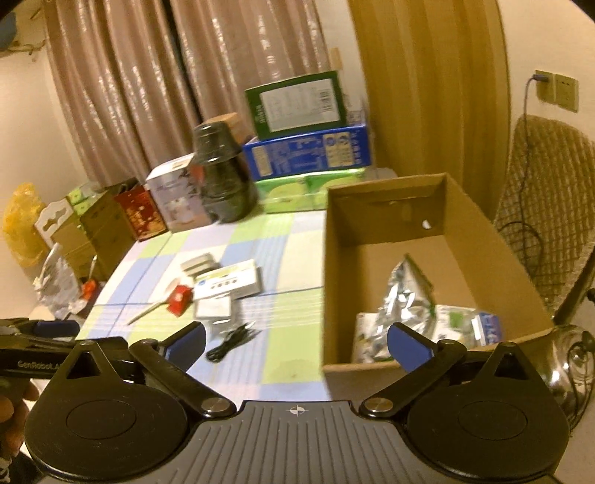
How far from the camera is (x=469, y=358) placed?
0.073m

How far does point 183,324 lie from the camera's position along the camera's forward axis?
1.511ft

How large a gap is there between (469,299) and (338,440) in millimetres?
400

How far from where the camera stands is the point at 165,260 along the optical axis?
0.648 metres

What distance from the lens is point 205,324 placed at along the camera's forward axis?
44.7 cm

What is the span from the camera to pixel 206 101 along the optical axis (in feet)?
4.504

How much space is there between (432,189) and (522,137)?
1.590ft

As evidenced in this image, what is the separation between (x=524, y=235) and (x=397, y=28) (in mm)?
682

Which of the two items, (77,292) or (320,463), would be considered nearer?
(320,463)

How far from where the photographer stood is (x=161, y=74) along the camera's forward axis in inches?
47.76

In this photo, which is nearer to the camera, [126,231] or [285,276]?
[285,276]

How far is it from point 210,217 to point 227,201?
0.091 metres

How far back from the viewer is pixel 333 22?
0.775 metres

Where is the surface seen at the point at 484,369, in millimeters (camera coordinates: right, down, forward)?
(54, 32, 62)

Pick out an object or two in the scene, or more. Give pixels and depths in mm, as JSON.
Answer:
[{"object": "cardboard box", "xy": [461, 223], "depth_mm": 378}]

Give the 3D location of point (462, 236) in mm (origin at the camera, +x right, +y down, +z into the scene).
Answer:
(262, -32, 383)

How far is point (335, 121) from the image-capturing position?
52.5cm

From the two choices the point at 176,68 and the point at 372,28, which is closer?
the point at 372,28
